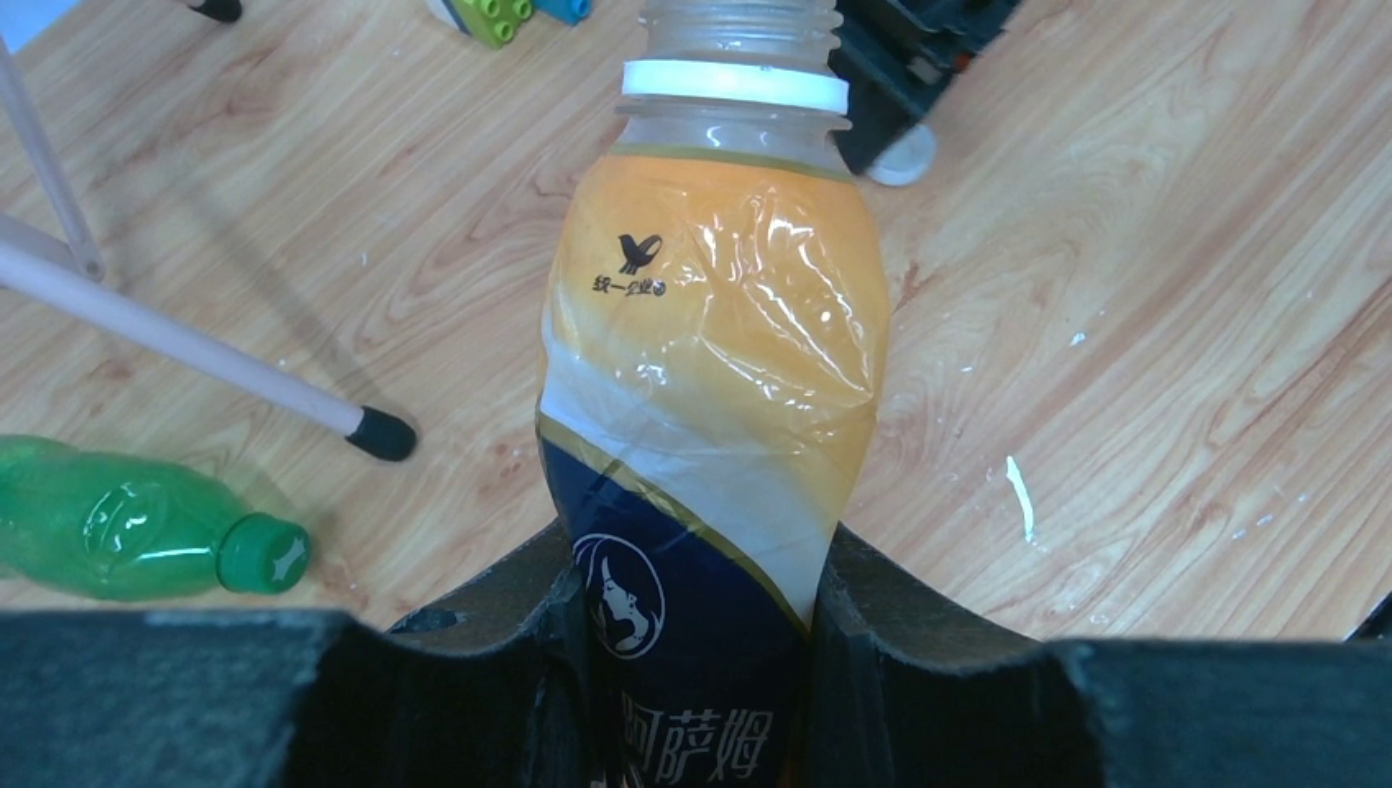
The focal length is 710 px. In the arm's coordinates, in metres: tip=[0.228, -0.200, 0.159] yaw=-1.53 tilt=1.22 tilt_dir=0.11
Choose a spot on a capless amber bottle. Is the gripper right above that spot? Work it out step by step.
Capless amber bottle: pixel (714, 345)
Spot straight below the gripper: (702, 483)
Error right in the picture ≈ 0.014 m
Error up in the picture ≈ 0.001 m
Picture right, in the arm's axes = (cos(yaw), sin(yaw)) = (cos(-1.53), sin(-1.53)) = (0.041, -0.999)
Picture up, in the arm's axes = (-sin(yaw), cos(yaw)) = (0.999, 0.041)
Move = error right * picture right + error up * picture up = 0.014 * (0.041, -0.999) + 0.001 * (0.999, 0.041) = (0.002, -0.014) m
New position = tip + move = (0.228, -0.200) + (0.002, -0.014) = (0.230, -0.214) m
Distance to move = sqrt(0.002^2 + (-0.014)^2) = 0.014 m
Lined up (within 0.02 m)? 0.014 < 0.02, so yes
